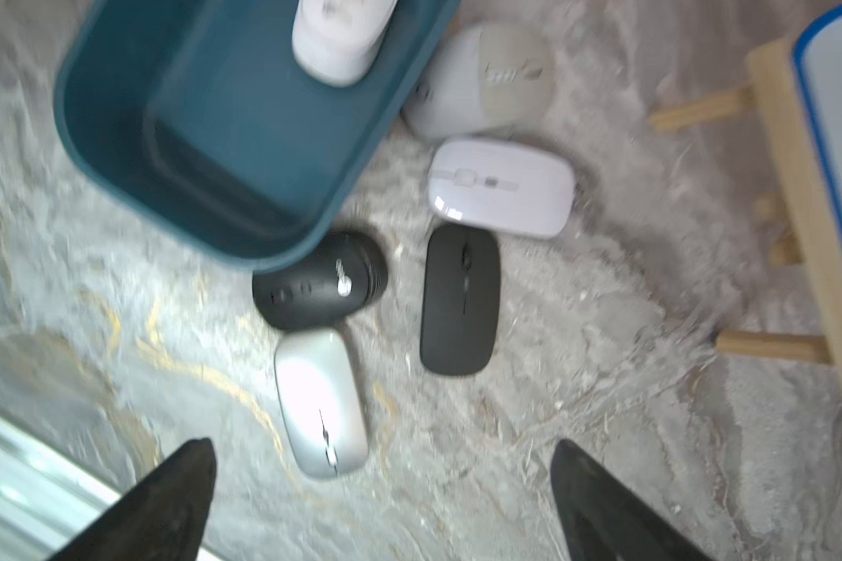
### The white mouse at (501, 186) closer than 0.1 m to the fingertips?
no

### tcp to the black mouse at (462, 264) along the approach axis, how far
Measure in m.
0.171

### Q: how far are the fingertips from the teal storage box at (196, 120)? Measure in m.
0.253

